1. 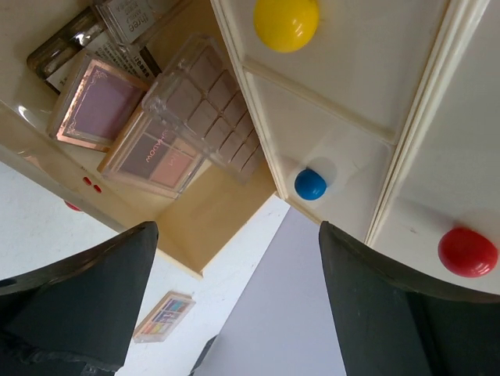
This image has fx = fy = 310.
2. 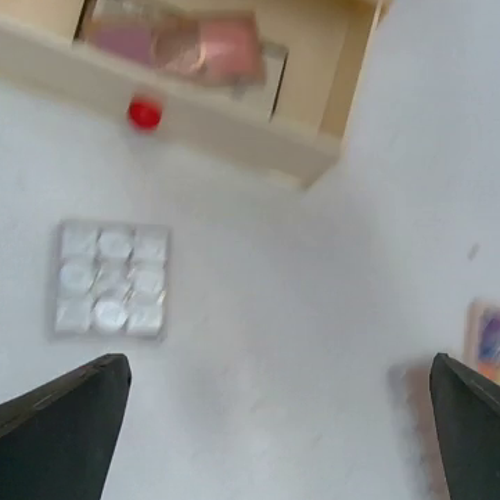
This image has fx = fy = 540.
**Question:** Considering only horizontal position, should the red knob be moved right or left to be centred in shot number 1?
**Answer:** Left.

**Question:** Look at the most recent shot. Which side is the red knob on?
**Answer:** Left.

